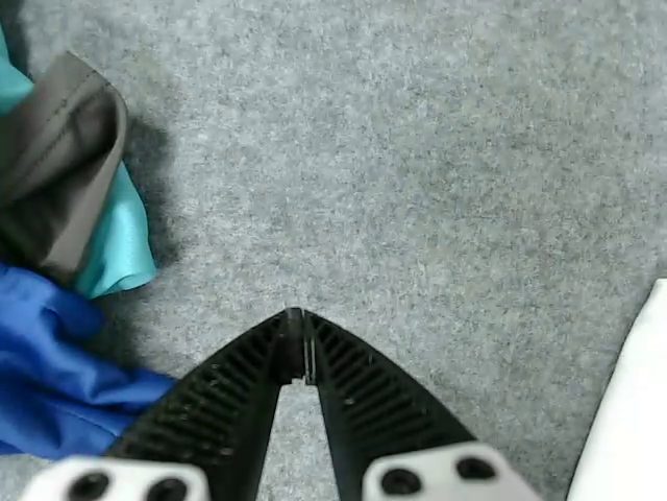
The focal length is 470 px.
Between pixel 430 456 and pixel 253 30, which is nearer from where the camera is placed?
pixel 430 456

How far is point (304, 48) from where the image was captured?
0.210 metres

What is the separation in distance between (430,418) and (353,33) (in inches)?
6.87

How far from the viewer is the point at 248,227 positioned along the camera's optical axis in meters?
0.213

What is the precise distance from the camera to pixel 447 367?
0.217 m

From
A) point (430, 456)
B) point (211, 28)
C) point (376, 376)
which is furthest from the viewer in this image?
point (211, 28)

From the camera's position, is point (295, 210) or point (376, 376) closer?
point (376, 376)

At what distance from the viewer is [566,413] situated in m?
0.218

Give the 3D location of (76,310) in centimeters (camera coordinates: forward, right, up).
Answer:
(18.8, -9.6, -2.6)

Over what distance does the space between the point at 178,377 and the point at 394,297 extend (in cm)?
10.5

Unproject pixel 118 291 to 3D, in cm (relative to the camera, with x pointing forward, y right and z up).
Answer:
(21.5, -9.2, -2.1)

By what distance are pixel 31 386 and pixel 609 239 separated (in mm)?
249

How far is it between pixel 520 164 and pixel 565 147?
0.021 m

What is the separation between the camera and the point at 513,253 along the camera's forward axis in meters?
0.214

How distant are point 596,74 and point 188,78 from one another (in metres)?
0.181

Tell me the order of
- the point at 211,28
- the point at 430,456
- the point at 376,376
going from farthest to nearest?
1. the point at 211,28
2. the point at 376,376
3. the point at 430,456

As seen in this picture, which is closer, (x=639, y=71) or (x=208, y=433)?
(x=208, y=433)

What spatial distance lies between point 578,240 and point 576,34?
91 mm

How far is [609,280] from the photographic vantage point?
0.214 meters

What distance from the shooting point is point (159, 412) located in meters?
0.090

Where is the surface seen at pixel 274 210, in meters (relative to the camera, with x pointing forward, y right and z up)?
(0.213, -0.021, 0.015)

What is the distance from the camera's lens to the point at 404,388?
0.097 metres

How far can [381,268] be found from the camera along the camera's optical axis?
0.703ft
